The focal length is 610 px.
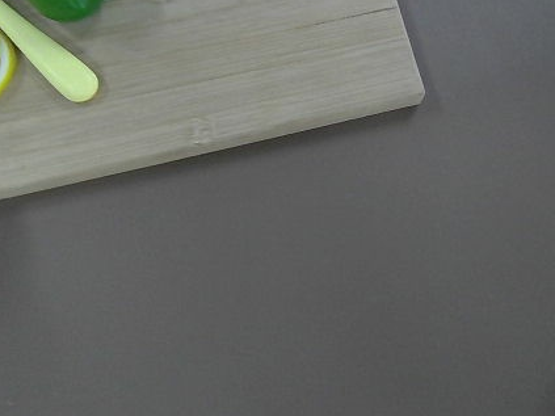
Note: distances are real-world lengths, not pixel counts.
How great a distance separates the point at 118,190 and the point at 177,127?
0.173 ft

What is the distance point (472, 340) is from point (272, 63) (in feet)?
0.682

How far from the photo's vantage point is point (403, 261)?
1.215 ft

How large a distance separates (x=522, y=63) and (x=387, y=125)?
105 mm

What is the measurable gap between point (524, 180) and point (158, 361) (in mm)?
250

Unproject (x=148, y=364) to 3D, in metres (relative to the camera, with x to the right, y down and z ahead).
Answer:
(-0.072, 0.088, 0.358)

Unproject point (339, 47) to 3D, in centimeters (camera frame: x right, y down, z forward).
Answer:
(3.9, -10.1, 37.9)

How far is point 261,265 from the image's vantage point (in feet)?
1.212

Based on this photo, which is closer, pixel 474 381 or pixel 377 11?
pixel 474 381

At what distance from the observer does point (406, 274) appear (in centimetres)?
36.9

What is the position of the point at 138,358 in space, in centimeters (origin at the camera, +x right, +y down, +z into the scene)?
(-7.8, 8.5, 35.8)

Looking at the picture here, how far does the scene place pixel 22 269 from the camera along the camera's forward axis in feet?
1.208

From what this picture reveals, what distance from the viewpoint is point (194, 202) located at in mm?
377

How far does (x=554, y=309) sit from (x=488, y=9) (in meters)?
0.204

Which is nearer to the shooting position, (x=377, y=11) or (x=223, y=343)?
(x=223, y=343)

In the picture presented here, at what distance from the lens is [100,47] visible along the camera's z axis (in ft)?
1.237

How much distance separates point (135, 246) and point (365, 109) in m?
0.162

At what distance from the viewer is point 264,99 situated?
373mm

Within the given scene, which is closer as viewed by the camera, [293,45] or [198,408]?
[198,408]

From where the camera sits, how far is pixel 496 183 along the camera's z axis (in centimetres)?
38.0

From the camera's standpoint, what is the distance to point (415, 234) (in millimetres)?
374
